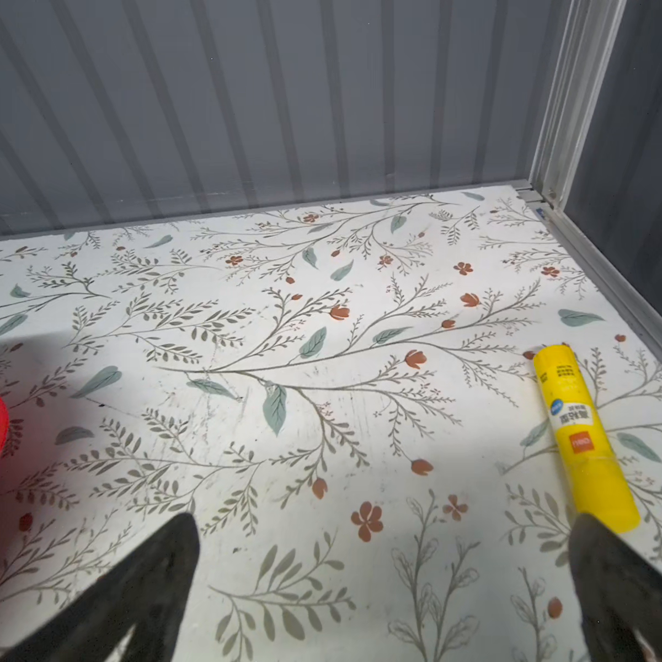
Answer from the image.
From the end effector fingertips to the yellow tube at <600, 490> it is thirteen centimetres.
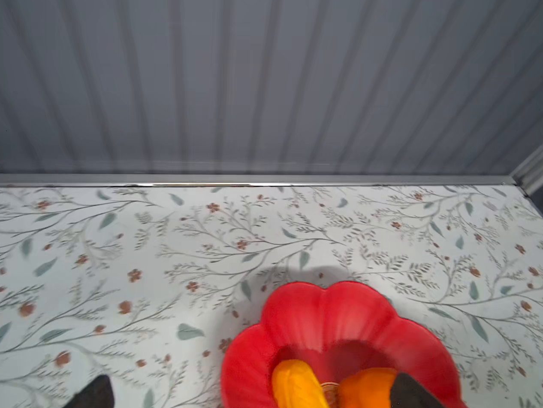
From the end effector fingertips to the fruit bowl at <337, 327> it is twenty-eight centimetres.
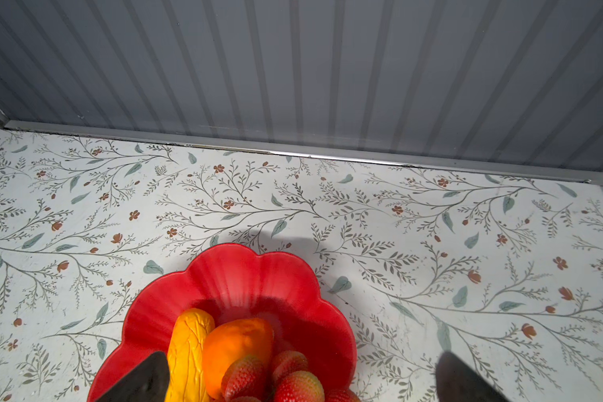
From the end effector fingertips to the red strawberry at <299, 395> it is thirteen centimetres.
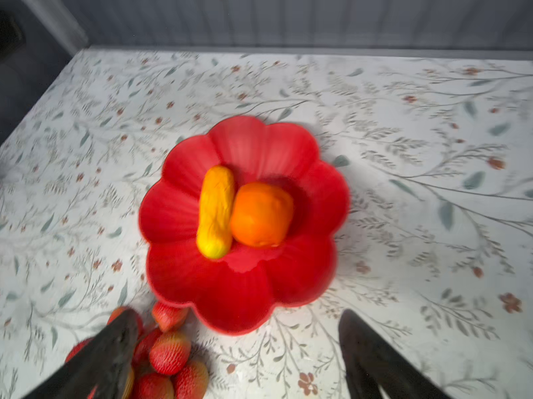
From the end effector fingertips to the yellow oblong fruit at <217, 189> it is twenty centimetres.
